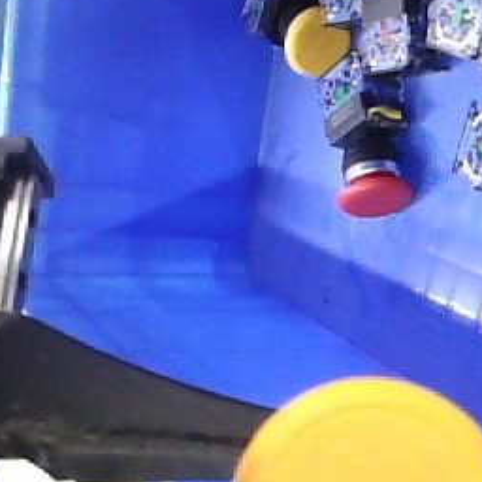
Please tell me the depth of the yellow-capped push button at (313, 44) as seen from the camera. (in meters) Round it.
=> 0.46 m
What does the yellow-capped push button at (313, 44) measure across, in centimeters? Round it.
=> 3 cm
